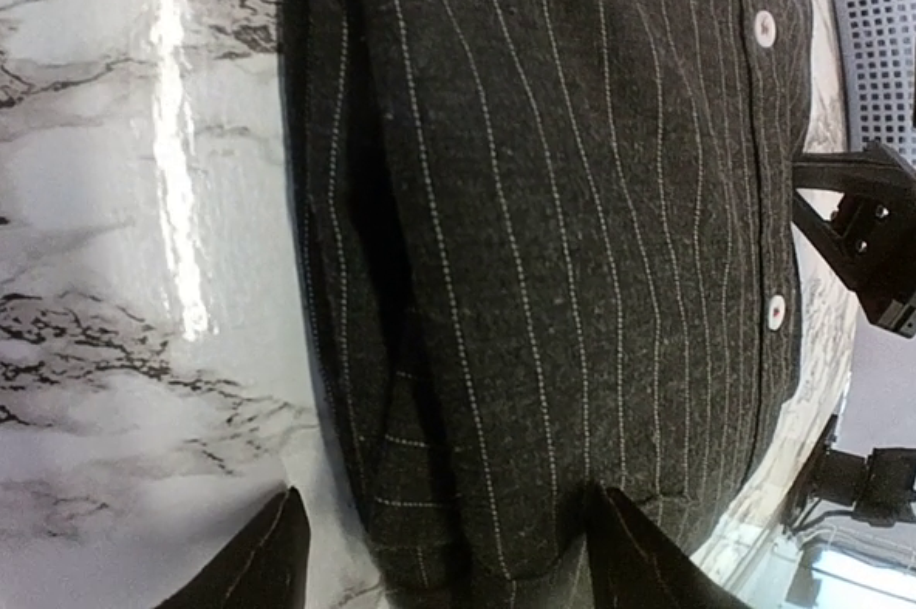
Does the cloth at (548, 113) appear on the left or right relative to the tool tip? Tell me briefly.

Looks like right.

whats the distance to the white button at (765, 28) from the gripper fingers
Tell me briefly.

160 mm, roughly.

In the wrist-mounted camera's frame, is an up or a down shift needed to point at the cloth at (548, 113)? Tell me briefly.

In the picture, up.

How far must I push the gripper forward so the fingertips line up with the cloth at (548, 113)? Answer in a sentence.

It's 28 mm.

